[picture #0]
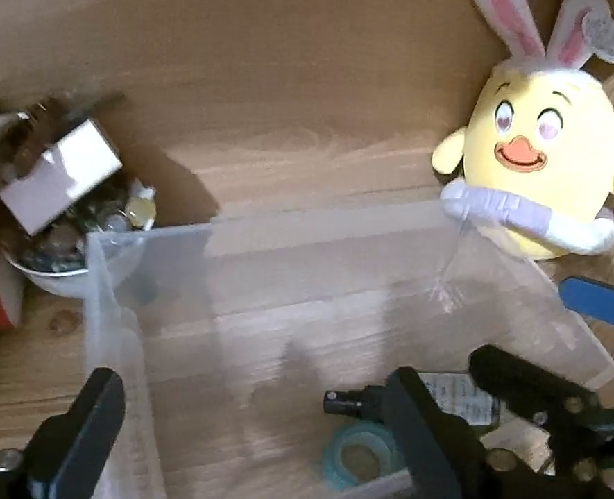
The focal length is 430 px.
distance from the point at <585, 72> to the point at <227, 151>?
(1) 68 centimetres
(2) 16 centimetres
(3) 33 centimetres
3
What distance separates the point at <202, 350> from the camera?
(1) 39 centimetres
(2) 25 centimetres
2
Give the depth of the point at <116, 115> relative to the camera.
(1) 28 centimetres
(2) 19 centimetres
1
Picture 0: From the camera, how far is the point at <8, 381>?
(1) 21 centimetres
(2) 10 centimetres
1
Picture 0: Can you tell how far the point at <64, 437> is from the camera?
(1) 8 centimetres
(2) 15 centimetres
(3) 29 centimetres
1
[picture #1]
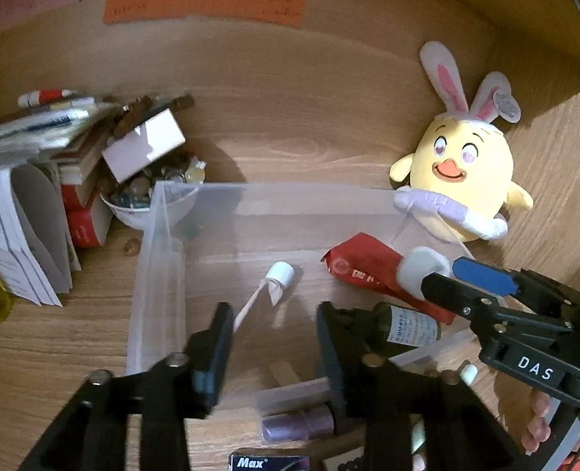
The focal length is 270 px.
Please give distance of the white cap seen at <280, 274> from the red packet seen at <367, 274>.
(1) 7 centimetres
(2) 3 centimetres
1
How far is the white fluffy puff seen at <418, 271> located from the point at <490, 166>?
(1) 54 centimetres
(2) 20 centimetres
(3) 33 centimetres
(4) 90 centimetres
2
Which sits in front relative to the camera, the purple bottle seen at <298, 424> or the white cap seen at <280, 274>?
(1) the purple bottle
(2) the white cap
1
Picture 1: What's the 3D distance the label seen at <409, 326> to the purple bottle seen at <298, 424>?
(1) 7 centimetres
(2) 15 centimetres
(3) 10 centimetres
3
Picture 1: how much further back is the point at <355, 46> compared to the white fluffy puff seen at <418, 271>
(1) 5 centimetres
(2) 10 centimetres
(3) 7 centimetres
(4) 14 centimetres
3
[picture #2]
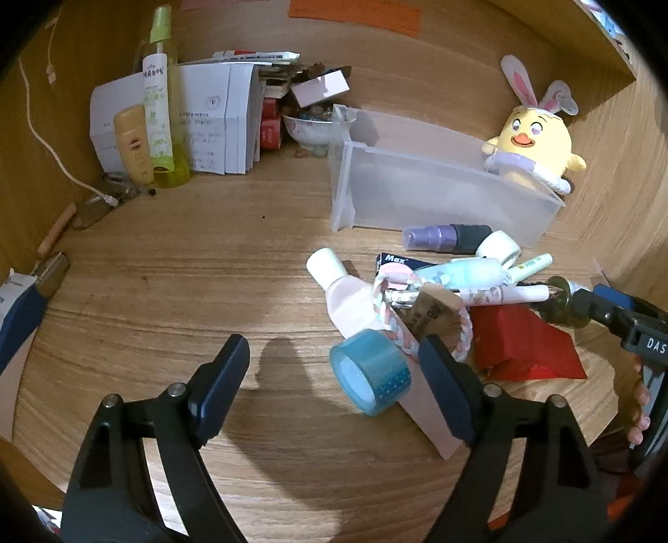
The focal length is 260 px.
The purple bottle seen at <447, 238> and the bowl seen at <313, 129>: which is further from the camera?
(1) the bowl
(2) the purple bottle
1
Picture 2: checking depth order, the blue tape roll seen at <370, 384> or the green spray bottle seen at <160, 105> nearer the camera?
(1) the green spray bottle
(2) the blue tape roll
2
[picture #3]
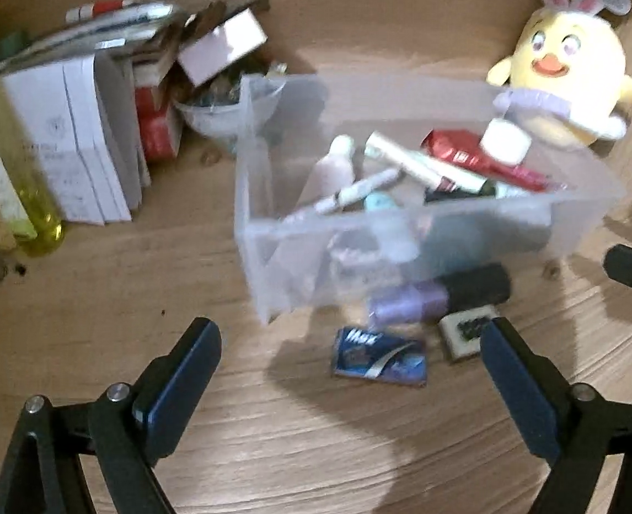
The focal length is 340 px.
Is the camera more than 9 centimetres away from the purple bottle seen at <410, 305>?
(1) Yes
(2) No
1
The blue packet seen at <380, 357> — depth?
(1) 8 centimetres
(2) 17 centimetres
2
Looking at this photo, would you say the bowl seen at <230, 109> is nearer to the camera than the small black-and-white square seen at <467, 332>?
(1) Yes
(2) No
2
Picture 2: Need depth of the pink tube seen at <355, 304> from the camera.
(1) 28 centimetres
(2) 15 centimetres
2
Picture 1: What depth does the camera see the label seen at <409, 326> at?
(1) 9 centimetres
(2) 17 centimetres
2
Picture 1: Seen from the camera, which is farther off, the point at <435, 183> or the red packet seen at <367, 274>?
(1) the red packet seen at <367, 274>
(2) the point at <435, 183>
2
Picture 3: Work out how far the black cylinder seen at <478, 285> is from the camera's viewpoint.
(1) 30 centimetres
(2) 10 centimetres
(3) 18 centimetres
3
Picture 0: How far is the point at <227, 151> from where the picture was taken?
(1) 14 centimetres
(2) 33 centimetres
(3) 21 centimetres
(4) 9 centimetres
2
